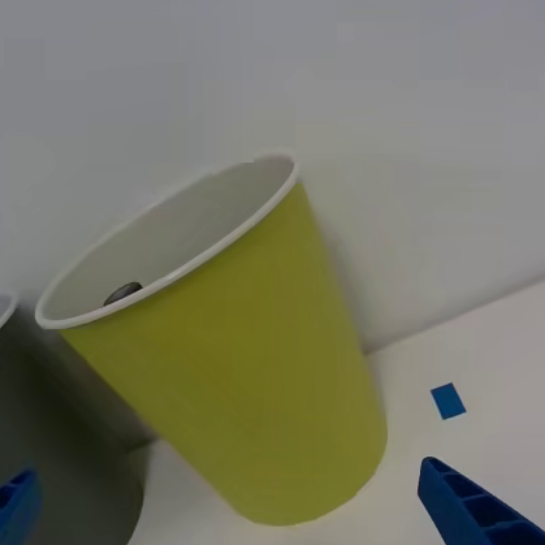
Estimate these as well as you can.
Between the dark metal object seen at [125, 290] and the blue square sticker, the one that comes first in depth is the dark metal object.
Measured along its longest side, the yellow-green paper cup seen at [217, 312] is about 11 in.
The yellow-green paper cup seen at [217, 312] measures 7 in across.
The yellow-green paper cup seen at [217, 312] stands 9 in high.
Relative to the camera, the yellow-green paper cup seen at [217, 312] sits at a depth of 11 in.
